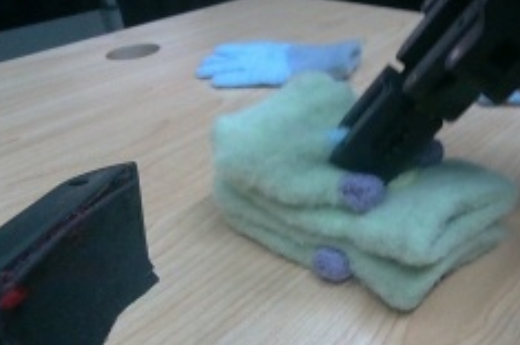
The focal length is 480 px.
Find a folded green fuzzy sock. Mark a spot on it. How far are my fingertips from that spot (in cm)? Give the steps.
Where the fingertips would meet: pixel (370, 200), depth ≈ 11.4 cm
Folded green fuzzy sock: pixel (392, 220), depth ≈ 16.7 cm
Ahead = object depth − fingertip depth = 16.7 − 11.4 = 5.3 cm
Right of the fingertips ≈ 1.2 cm
Down from the fingertips ≈ 1.0 cm
Distance = √(ahead² + right² + down²) = √(5.3² + 1.2² + 1.0²) = 5.5 cm
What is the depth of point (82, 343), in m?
0.073
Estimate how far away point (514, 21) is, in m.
0.132
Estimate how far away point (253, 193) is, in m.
0.189
